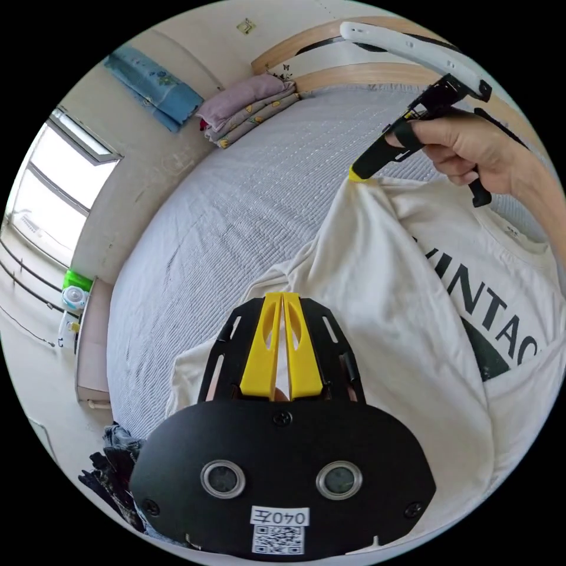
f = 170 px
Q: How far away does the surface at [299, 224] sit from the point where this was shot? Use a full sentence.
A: Relative to the camera, the surface at [299, 224] sits at a depth of 26.9 centimetres.
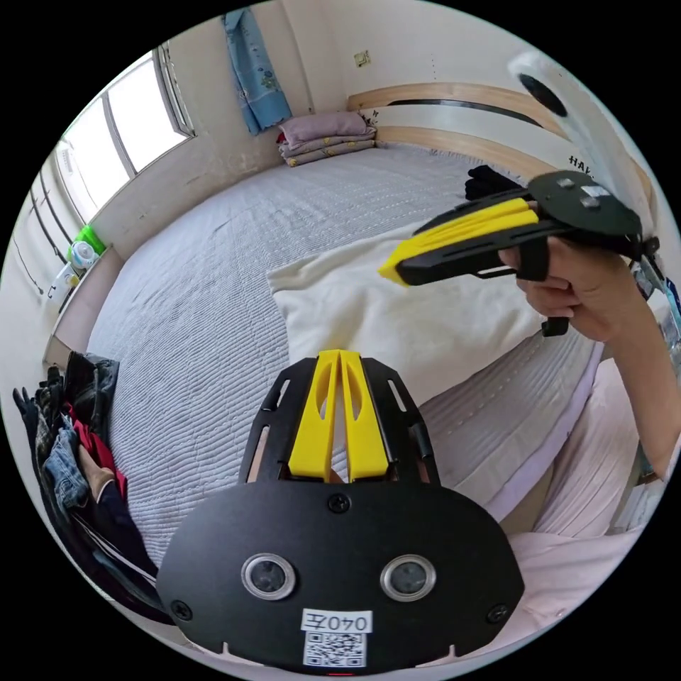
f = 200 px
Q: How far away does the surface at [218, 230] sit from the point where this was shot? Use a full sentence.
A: Relative to the camera, the surface at [218, 230] sits at a depth of 60.2 centimetres.
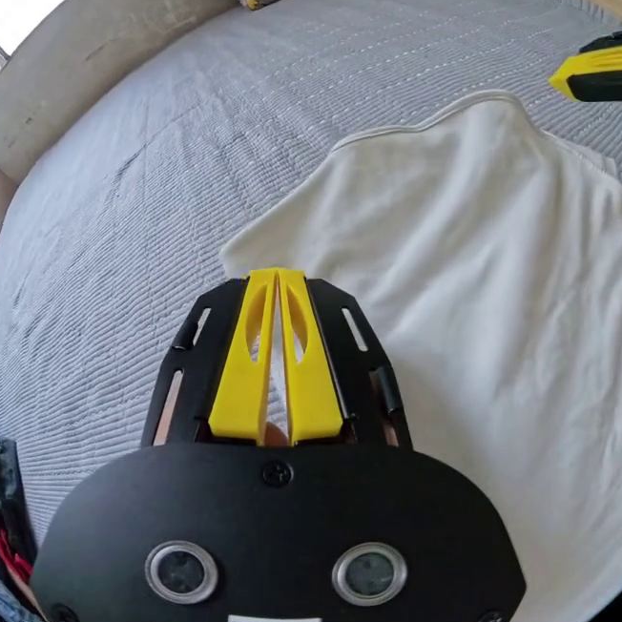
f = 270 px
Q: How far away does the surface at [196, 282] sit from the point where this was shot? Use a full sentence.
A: Relative to the camera, the surface at [196, 282] sits at a depth of 25.7 centimetres.
